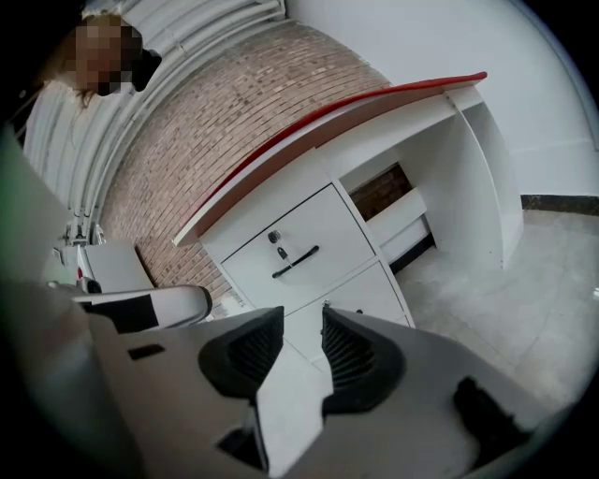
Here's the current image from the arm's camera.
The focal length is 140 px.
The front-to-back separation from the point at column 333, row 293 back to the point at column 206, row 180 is 0.533 meters.
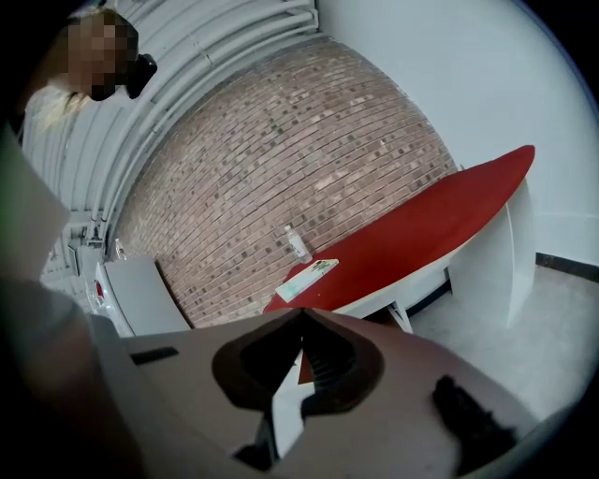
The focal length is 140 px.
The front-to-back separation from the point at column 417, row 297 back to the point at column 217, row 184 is 0.145 meters.
